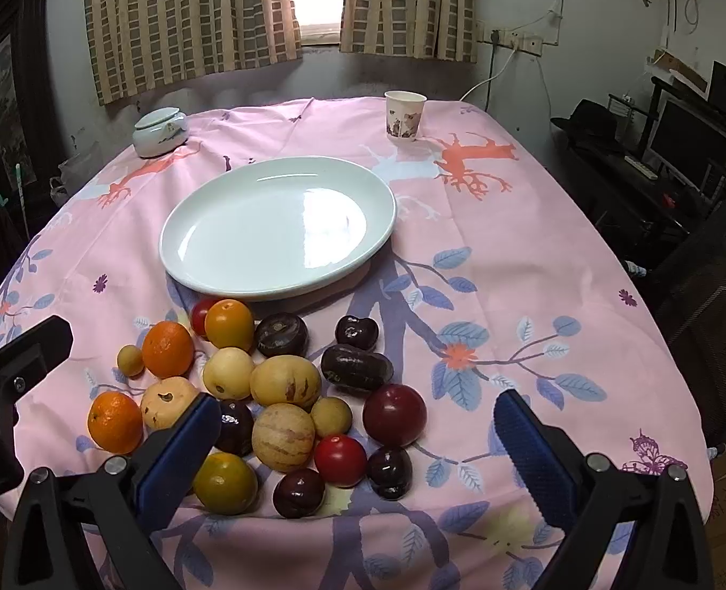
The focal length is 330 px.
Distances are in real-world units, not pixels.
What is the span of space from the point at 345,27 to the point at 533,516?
1.23 metres

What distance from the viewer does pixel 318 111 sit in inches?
25.52

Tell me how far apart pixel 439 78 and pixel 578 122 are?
1.851ft

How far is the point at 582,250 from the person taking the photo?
1.054ft

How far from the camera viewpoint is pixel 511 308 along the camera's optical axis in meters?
0.27

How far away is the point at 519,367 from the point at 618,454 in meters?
0.11

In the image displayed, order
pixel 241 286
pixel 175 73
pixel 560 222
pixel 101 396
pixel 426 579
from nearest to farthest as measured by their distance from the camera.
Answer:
pixel 426 579, pixel 101 396, pixel 241 286, pixel 560 222, pixel 175 73

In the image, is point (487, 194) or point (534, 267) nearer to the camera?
point (534, 267)

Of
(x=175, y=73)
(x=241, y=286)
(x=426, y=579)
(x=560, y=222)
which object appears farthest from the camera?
(x=175, y=73)

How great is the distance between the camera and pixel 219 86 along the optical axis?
3.398 feet

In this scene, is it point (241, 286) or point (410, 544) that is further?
point (241, 286)

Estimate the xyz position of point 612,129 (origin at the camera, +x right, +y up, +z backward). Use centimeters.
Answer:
(93.4, 62.1, -84.4)

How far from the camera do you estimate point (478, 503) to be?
0.15 meters

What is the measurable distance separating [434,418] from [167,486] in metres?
0.18

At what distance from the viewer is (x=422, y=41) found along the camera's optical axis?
0.81 m

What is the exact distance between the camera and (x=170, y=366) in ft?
0.69

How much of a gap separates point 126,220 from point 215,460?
0.41 metres

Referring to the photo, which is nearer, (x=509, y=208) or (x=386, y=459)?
(x=386, y=459)

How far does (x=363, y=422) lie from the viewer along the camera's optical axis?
0.20m

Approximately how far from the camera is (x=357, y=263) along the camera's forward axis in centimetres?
27.0

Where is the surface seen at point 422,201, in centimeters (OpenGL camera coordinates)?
(7.3, 11.5, -39.0)

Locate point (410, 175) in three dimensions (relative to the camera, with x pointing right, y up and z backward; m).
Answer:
(0.066, 0.165, -0.433)

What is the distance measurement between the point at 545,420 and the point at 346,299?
0.19m
